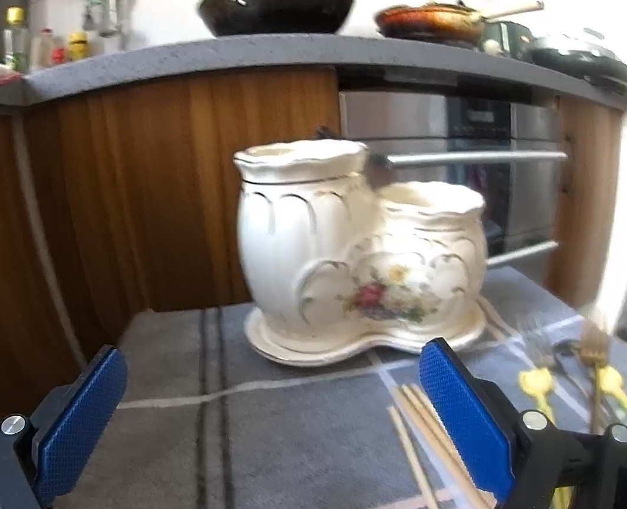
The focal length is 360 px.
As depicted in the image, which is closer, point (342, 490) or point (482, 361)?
point (342, 490)

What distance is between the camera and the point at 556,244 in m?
0.73

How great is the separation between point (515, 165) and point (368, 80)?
1.203ft

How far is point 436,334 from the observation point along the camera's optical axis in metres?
0.24

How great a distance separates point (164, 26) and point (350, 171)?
967 mm

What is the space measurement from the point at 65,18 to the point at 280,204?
1065mm

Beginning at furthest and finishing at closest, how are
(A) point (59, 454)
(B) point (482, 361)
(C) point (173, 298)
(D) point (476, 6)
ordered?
(D) point (476, 6)
(C) point (173, 298)
(B) point (482, 361)
(A) point (59, 454)

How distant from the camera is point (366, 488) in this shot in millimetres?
160

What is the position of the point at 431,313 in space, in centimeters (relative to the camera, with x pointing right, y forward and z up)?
(7.8, 22.9, -3.9)

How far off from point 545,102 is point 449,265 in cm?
78.1

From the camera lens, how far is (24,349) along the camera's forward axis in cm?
33.0

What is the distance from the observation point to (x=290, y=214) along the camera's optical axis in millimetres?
204

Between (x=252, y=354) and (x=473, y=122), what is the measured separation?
575mm

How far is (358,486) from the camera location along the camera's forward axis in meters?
0.16

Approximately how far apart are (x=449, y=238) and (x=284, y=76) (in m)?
0.37

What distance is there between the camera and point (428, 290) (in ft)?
0.72

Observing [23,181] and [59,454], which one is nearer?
[59,454]

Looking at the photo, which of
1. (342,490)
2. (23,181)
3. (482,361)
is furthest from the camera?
(23,181)

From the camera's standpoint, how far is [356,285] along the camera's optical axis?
0.727ft

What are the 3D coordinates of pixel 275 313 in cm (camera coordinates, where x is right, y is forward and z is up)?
(-2.5, 23.7, -3.9)

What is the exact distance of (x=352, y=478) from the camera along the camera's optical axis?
167 mm

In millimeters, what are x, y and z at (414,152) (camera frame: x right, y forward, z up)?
(173, 577, 169)

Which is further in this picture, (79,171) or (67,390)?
(79,171)
